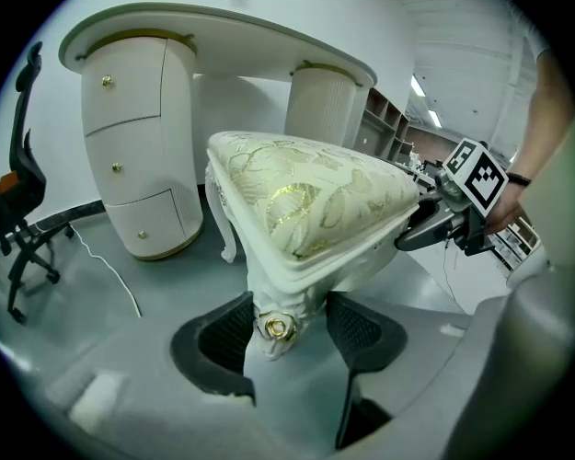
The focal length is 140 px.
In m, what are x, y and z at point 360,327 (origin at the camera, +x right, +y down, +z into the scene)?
(0.037, 0.050, 0.058)

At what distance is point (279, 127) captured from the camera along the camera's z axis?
27.43 inches

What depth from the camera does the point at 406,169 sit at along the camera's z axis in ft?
8.852

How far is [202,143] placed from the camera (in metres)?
0.590

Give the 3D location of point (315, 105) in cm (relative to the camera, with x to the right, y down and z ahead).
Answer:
(9.8, -44.1, 38.5)

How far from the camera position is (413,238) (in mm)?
156

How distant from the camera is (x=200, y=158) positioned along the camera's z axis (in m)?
0.636

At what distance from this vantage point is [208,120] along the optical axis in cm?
52.8

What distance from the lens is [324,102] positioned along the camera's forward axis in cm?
36.9

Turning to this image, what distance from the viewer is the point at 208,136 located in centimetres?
58.3

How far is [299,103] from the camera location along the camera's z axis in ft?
1.348

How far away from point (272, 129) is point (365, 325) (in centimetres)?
90.6

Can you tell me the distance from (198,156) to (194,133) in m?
0.125

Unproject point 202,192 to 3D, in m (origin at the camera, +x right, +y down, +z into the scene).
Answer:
(-0.555, -0.243, 0.811)

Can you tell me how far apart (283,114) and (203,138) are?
45.8cm
